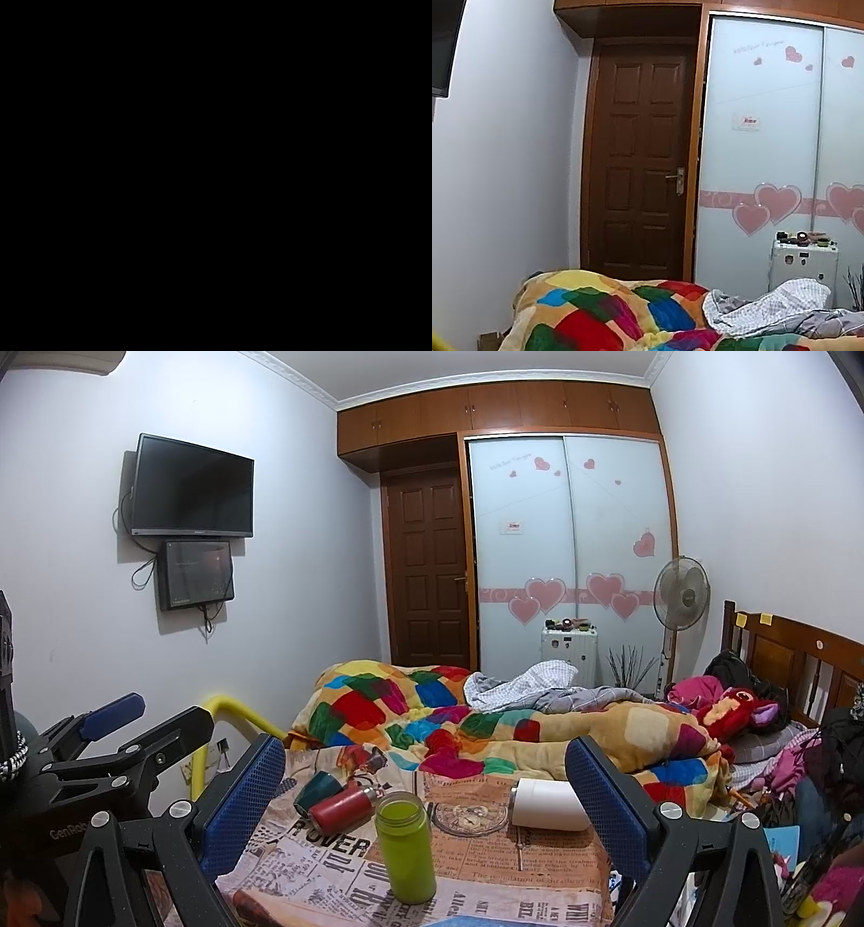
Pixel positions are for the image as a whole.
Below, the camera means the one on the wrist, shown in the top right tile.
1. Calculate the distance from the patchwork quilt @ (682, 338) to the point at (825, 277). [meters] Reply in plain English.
The distance from the patchwork quilt @ (682, 338) to the point at (825, 277) is 1.193 m.
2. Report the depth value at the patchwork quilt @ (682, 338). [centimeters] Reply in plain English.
The distance between the lens and the patchwork quilt @ (682, 338) is 105.3 cm.
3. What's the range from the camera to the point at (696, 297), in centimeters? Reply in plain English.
The distance between the lens and the point at (696, 297) is 129.4 cm.
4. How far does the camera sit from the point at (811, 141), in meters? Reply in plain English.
Seen from the camera, the point at (811, 141) lies at a depth of 2.246 m.
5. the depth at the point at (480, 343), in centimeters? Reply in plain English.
From the viewpoint of this photo, the point at (480, 343) is 175.4 cm away.
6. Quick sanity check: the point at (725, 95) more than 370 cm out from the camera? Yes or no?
no
